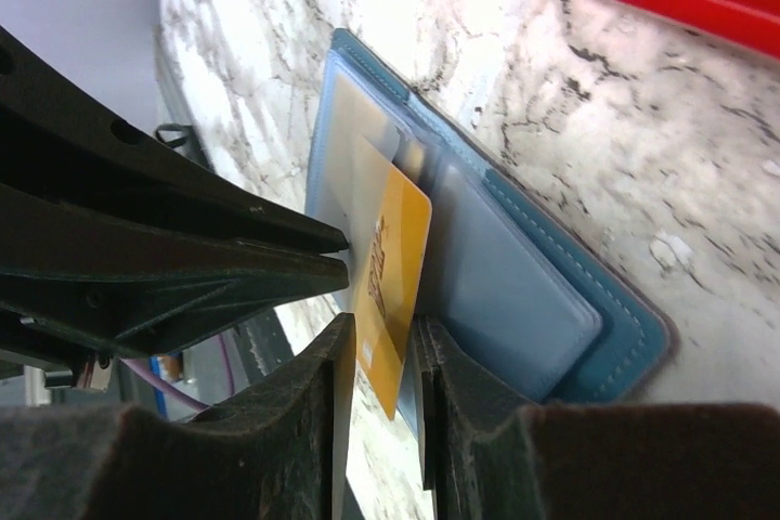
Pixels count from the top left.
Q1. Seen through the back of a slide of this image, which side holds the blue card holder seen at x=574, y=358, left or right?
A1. left

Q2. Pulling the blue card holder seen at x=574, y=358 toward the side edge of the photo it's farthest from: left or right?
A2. left

